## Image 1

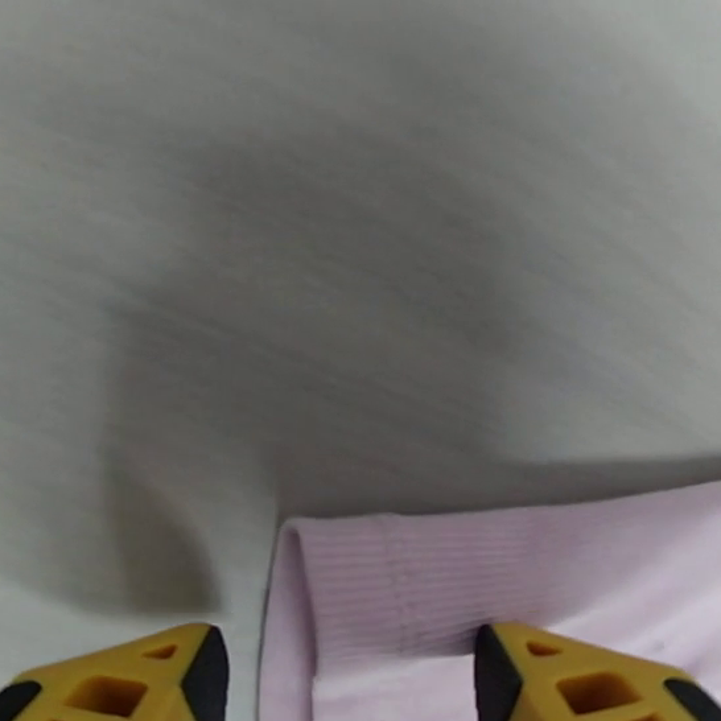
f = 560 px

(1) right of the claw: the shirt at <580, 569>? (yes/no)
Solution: Yes.
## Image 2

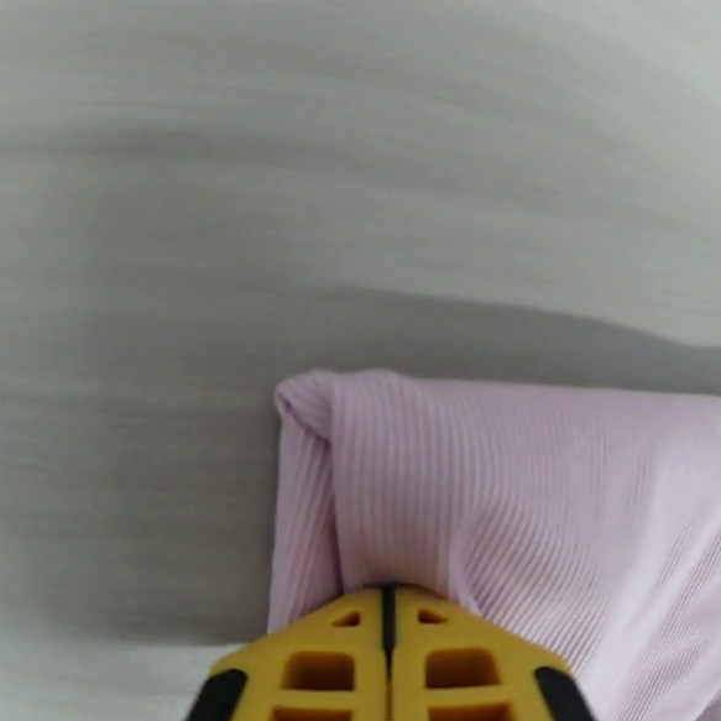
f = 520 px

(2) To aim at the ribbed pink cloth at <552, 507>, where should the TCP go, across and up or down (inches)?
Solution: Right 1.2 inches and up 0.7 inches.
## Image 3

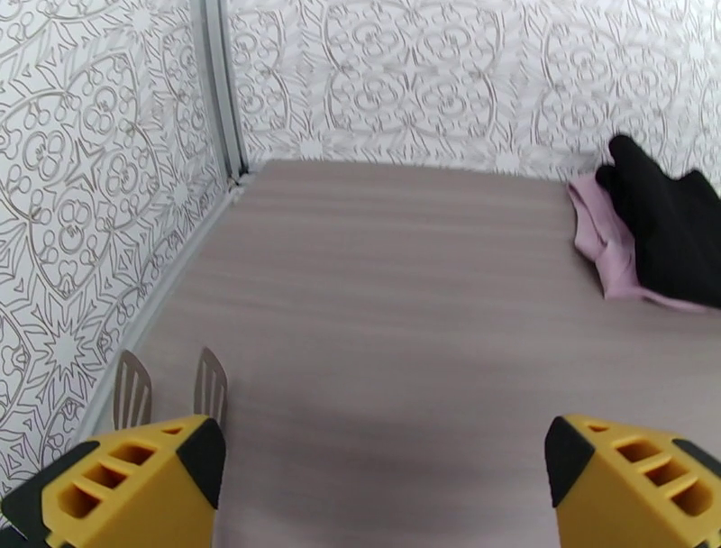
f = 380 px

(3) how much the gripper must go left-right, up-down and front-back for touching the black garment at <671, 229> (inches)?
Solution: Right 9.5 inches, up 0.1 inches and forward 6.4 inches.
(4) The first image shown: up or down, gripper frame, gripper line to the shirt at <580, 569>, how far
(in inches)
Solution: Up 0.1 inches.
